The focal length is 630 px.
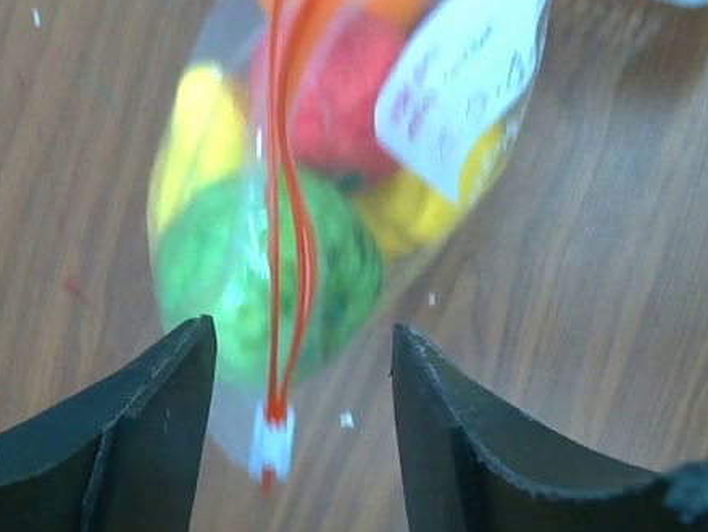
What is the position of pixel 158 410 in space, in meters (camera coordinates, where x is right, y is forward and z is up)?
(-0.031, 0.101, -0.023)

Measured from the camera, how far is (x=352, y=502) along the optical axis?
15.01 inches

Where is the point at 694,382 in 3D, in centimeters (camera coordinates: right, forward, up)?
(19.2, 36.1, -6.6)

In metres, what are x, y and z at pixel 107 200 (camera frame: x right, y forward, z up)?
(-0.156, 0.390, 0.041)

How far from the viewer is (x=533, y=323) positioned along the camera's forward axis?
368 mm

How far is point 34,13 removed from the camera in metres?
0.391

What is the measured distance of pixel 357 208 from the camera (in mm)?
218

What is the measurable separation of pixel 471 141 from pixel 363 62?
0.050 metres

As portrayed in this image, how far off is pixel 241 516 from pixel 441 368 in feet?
1.036

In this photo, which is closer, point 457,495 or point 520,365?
point 457,495

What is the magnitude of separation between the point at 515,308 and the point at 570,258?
0.139 feet

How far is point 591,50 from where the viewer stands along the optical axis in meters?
0.360

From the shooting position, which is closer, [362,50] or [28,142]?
[362,50]

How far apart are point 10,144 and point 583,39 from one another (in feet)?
1.185

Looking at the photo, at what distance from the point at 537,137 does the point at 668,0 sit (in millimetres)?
107

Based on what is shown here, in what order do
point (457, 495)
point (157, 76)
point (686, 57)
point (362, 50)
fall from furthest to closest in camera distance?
point (157, 76) > point (686, 57) > point (362, 50) > point (457, 495)

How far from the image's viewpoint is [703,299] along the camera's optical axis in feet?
1.177

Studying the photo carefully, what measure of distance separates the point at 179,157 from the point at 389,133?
3.13 inches

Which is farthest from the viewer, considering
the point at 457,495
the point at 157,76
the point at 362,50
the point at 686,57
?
the point at 157,76

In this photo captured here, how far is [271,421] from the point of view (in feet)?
0.484

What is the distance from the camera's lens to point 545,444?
83 millimetres

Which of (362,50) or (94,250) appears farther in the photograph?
(94,250)

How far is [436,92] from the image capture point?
20.8cm
